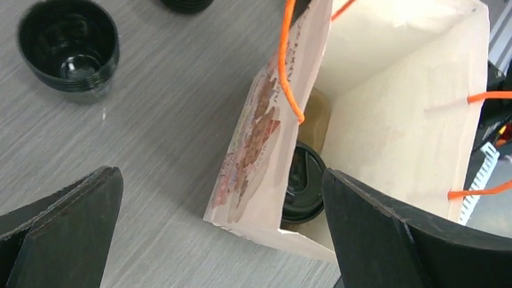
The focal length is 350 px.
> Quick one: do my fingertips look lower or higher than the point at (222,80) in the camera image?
lower
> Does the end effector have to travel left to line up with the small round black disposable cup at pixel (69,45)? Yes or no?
yes
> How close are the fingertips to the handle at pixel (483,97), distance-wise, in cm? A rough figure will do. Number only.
21
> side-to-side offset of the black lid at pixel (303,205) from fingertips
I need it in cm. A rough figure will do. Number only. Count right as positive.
8
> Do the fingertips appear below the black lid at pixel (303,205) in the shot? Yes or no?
no
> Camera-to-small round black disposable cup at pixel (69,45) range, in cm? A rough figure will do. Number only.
39
